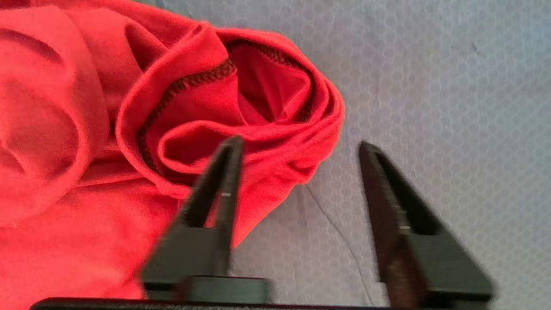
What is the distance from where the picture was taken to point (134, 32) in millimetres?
135

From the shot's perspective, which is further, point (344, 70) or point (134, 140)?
point (344, 70)

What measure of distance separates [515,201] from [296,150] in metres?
0.178

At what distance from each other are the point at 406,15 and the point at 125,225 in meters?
0.215

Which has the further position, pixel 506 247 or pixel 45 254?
pixel 506 247

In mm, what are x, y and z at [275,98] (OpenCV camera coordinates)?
(1, -32, 158)

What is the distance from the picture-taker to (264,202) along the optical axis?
0.501 feet

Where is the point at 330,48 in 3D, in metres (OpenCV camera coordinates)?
(0.036, -0.069, 0.179)

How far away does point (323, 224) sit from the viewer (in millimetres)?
191

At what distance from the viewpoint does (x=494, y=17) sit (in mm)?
187

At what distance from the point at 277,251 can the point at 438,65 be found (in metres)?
0.168

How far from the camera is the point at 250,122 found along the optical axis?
6.24 inches

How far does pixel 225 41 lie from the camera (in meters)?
0.158

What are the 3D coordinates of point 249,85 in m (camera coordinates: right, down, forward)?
(-0.014, -0.040, 0.159)

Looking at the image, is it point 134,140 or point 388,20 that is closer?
point 134,140

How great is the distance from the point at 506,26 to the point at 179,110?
223mm

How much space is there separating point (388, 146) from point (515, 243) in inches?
4.92

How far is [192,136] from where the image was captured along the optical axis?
0.141m

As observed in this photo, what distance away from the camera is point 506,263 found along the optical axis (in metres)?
0.206

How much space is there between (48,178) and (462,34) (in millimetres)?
259

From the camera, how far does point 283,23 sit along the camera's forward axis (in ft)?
0.572
